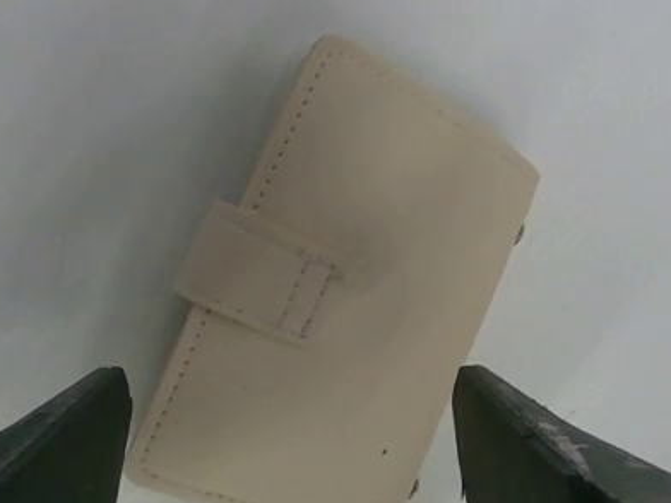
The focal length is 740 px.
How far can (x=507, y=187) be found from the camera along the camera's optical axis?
186mm

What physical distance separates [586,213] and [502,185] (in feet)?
0.163

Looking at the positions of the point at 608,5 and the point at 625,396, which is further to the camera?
the point at 625,396

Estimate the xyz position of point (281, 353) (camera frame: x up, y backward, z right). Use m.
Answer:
(-0.023, -0.162, -0.012)

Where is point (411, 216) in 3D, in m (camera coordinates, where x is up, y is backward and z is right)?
(0.008, -0.172, 0.017)

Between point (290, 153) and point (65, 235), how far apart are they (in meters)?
0.052

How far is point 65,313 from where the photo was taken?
16.1 centimetres

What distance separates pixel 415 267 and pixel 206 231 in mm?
52

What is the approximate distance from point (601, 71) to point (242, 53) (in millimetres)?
108

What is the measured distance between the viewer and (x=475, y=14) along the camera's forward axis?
198 millimetres

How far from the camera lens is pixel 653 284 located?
0.777 feet

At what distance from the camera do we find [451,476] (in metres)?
0.212

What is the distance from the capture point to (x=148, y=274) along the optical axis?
0.168m

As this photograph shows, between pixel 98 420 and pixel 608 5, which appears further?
pixel 608 5

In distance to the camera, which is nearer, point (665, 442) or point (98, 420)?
point (98, 420)

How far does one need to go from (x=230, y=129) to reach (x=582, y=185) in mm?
108

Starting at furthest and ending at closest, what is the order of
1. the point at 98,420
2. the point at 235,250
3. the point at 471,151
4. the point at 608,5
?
the point at 608,5
the point at 471,151
the point at 235,250
the point at 98,420

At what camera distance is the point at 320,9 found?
179 mm

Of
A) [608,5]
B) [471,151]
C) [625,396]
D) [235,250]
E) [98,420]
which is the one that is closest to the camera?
[98,420]

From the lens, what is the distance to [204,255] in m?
0.151

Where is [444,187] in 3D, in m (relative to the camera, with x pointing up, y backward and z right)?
(0.015, -0.175, 0.025)

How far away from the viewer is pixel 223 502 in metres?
0.168

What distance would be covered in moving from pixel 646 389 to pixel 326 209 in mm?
141
